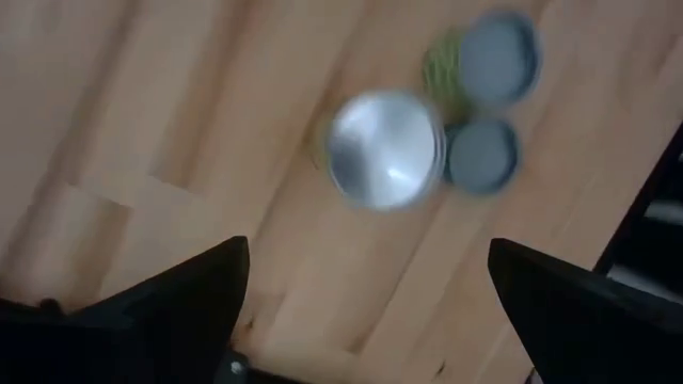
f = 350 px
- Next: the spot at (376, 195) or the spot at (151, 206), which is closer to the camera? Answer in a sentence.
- The spot at (376, 195) is closer.
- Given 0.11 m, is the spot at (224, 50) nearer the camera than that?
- No.
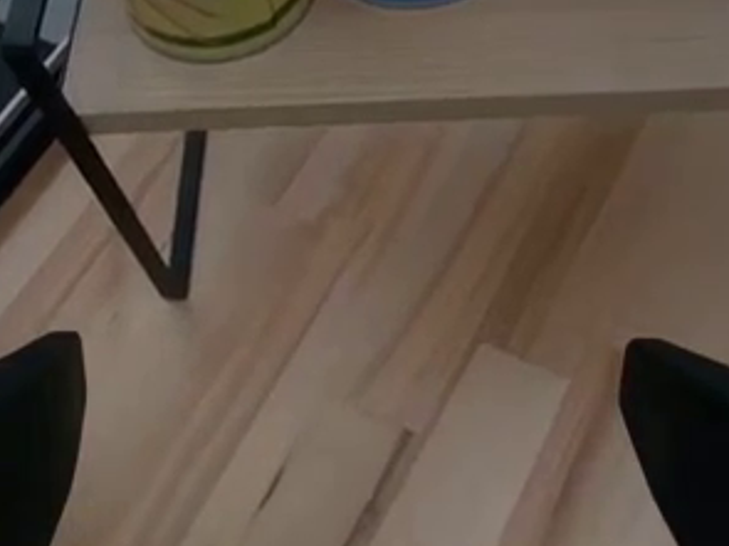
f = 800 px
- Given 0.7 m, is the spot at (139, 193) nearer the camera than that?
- Yes.
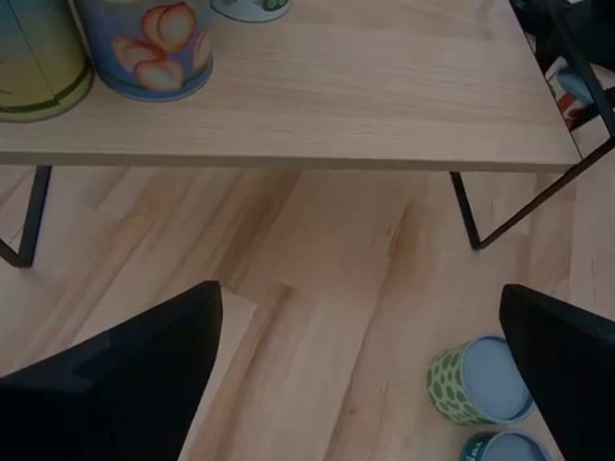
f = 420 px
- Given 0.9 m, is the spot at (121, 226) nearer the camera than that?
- Yes.
